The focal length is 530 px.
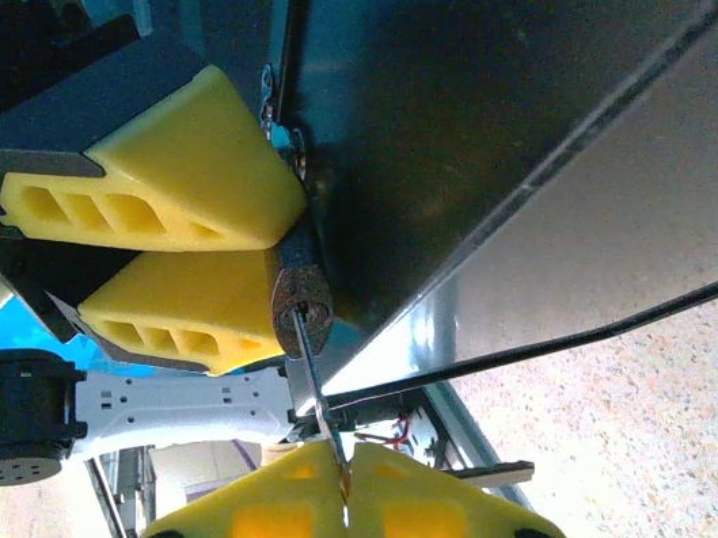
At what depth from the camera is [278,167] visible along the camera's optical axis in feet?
0.357

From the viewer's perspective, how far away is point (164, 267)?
144mm

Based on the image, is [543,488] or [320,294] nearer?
[320,294]

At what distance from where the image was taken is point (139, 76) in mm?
114

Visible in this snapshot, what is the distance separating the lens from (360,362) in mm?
139

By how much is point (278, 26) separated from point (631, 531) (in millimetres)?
310

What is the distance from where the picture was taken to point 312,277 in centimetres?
10.2

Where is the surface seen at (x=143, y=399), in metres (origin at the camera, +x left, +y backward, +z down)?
(0.187, -0.452, 0.113)

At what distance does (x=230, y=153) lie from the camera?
4.15 inches

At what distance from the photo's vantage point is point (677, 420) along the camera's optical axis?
25.3 cm

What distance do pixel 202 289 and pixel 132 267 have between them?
0.026 metres

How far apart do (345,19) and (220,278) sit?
0.073m

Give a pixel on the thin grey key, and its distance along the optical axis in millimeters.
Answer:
[314, 377], 101 millimeters

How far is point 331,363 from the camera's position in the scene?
0.508 feet

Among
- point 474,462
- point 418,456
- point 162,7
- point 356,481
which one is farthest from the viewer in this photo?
point 162,7

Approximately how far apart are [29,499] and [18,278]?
16.100 feet

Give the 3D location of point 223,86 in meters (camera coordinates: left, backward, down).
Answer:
(0.028, -0.110, -0.038)

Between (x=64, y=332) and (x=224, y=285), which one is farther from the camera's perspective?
(x=64, y=332)
